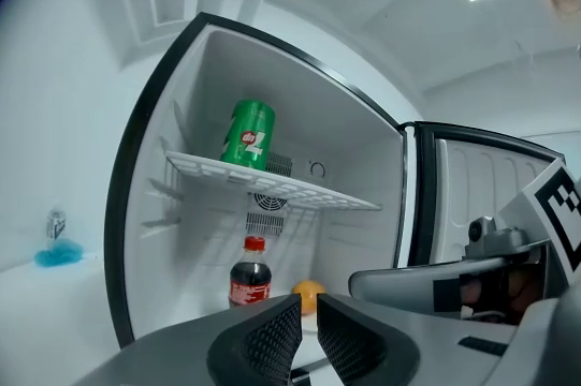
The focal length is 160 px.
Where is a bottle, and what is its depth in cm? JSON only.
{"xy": [250, 276], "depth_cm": 20.4}
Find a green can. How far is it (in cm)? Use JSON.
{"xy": [246, 146], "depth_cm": 19.6}
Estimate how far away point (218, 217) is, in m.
0.310
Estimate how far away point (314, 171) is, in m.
0.432
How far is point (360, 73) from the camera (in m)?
1.019
